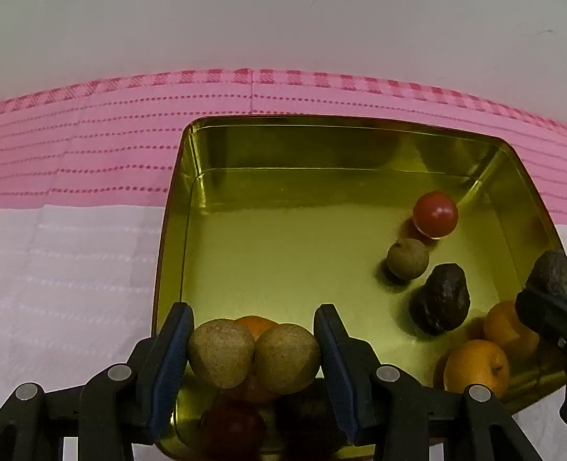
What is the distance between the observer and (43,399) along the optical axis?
58 millimetres

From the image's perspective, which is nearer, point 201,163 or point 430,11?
point 201,163

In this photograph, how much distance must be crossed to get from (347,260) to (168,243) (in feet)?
0.35

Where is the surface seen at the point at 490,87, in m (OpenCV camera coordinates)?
(0.241, -0.159, 0.288)

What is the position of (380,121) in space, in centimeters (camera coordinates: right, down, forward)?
(6.3, -6.8, 19.1)

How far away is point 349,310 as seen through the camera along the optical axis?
0.577ft

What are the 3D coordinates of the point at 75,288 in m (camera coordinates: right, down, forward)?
(-0.125, 0.036, 0.165)

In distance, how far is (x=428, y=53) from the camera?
0.26 m

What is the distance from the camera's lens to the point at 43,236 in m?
0.18

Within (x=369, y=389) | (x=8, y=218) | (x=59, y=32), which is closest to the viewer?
(x=369, y=389)

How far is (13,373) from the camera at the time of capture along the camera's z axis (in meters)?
0.13

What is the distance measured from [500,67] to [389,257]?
27.9 centimetres

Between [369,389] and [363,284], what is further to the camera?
[363,284]

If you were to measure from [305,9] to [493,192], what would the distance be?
218 millimetres

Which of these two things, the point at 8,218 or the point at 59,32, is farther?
the point at 59,32

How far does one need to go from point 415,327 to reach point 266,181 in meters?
0.13

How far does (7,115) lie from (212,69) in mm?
240

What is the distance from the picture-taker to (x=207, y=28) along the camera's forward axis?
0.24 metres

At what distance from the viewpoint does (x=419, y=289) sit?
18.5cm

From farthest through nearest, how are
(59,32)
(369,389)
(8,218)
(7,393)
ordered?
(59,32), (8,218), (7,393), (369,389)

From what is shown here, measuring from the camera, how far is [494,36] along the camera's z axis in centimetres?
23.6

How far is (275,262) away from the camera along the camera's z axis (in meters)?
0.19

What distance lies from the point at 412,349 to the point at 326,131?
0.14 m
